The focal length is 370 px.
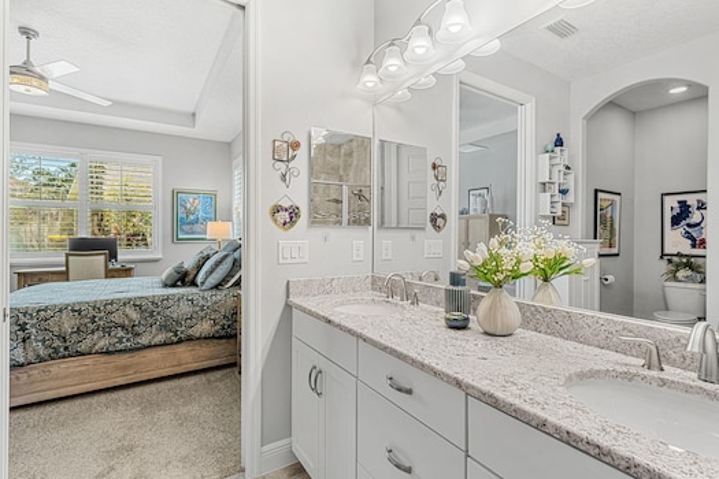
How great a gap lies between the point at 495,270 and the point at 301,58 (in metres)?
1.51

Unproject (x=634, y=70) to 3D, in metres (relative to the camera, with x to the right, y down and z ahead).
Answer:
(0.82, -0.51, 1.05)

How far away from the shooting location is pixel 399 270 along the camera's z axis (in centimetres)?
212

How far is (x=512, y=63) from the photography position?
4.76 feet

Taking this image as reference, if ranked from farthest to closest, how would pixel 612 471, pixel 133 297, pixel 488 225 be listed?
pixel 133 297 → pixel 488 225 → pixel 612 471

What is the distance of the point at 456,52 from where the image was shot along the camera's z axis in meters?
1.70

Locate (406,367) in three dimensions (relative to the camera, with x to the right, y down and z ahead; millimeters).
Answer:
(140, 376, 1087)

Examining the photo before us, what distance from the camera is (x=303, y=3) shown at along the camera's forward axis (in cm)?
199

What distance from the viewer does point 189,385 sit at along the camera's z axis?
2976 mm

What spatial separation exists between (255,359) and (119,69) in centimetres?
350

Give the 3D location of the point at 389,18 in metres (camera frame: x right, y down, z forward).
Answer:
(0.18, -1.28, 2.11)

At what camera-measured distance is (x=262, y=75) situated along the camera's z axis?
1877mm

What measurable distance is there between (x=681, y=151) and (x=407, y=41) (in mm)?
1351

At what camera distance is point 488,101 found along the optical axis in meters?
1.58

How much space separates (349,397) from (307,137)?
1.33m

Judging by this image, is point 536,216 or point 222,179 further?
point 222,179

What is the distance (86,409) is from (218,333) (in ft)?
3.20

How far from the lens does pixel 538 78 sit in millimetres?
1349

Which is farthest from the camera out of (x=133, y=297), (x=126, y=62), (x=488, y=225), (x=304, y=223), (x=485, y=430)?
(x=126, y=62)

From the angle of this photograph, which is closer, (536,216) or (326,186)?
(536,216)

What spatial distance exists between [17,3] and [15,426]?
2783 millimetres

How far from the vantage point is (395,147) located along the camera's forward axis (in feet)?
7.08
